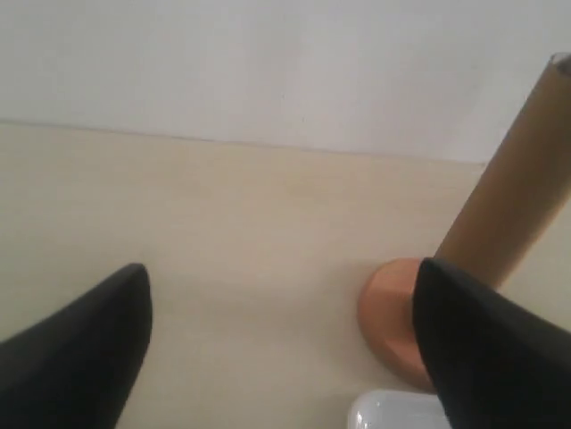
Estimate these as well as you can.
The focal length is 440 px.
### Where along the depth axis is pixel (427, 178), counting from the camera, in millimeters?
Approximately 604 mm.

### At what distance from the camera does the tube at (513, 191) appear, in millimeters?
283 mm from the camera.

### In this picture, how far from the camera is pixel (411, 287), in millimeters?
Looks like 428 mm.

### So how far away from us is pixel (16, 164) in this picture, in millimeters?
Maybe 526 mm.

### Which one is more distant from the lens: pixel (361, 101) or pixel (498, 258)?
Pixel (361, 101), by depth.

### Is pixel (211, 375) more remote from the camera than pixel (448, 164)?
no

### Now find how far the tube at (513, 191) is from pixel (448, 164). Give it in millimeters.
I'd say 363 mm.

